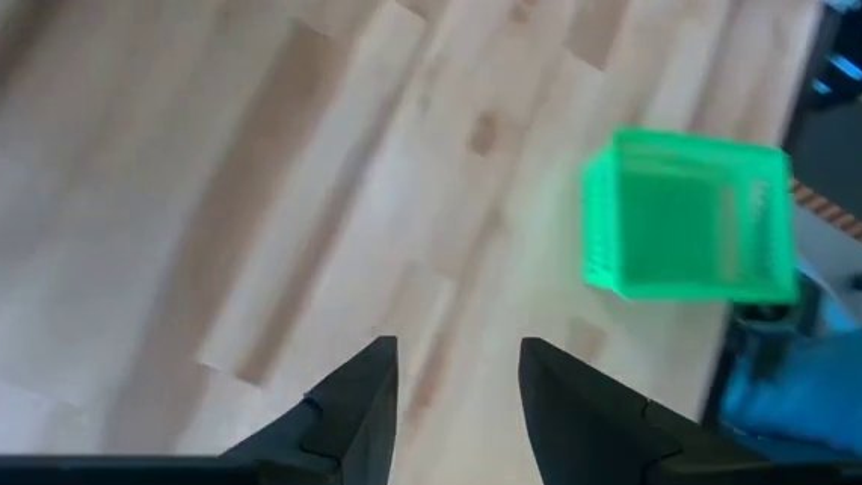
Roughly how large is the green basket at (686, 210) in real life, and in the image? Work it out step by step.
Actual size ≈ 15.3 cm
Edges: (583, 212), (792, 218)
Size in pixels = sqrt((792 - 583)^2 + (218 - 212)^2) = 209 px
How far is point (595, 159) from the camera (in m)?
0.35
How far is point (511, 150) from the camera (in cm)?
36.7
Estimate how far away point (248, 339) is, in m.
0.31
